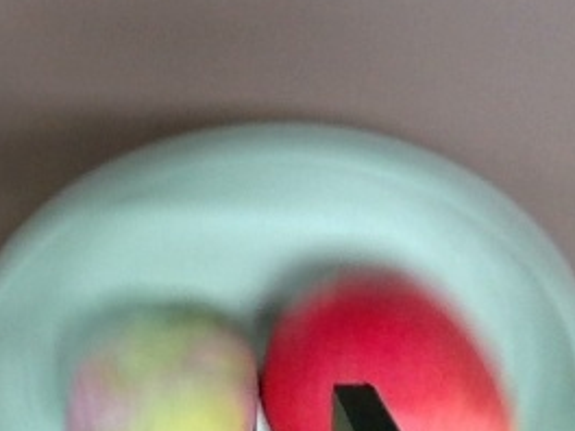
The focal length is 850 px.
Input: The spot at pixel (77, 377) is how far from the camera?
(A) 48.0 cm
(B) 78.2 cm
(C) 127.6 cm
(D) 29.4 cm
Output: D
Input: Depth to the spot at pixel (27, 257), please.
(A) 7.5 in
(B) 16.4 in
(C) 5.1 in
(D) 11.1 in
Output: D
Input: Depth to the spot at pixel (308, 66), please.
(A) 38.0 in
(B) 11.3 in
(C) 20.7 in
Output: B
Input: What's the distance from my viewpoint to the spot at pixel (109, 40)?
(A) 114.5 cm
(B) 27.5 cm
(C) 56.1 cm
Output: B
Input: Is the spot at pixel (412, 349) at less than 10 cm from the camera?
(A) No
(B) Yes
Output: A
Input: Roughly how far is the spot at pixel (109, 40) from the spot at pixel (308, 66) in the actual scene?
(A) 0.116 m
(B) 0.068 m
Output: B
